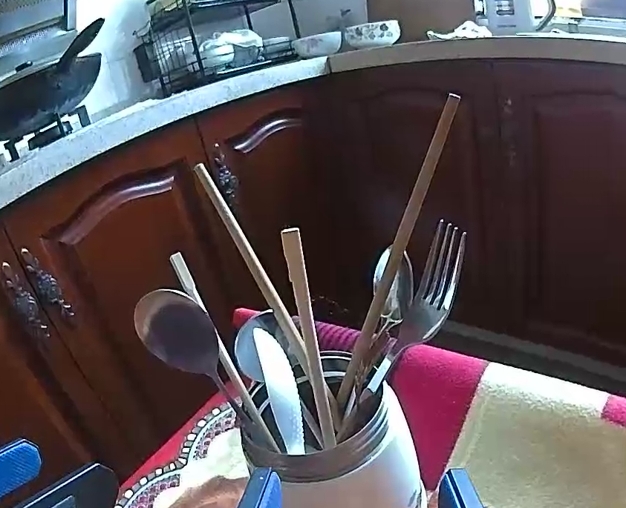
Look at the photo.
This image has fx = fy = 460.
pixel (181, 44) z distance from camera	125.3 cm
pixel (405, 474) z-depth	22.6 cm
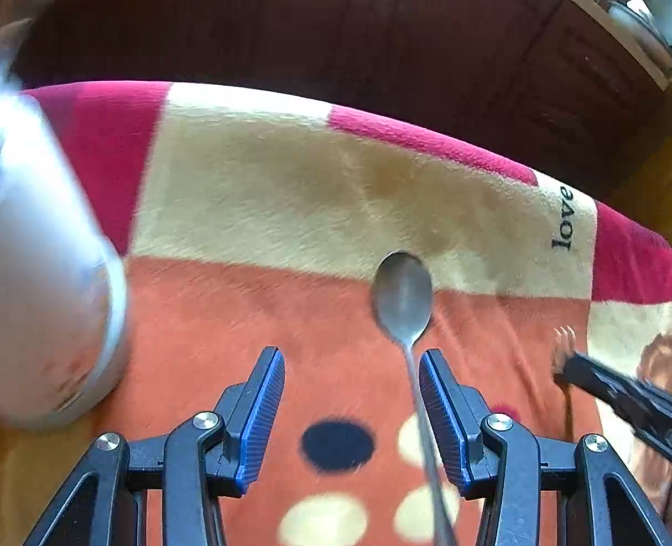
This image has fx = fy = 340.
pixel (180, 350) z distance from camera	15.1 cm
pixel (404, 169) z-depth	19.5 cm
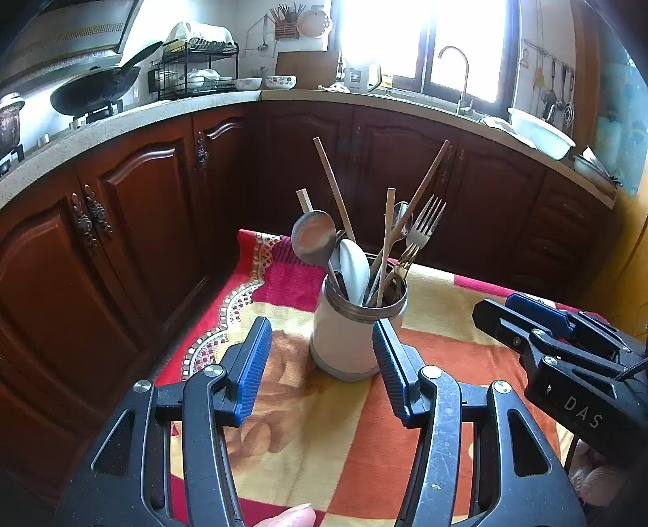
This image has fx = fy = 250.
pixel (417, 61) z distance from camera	101.0 cm
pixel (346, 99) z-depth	77.9 cm
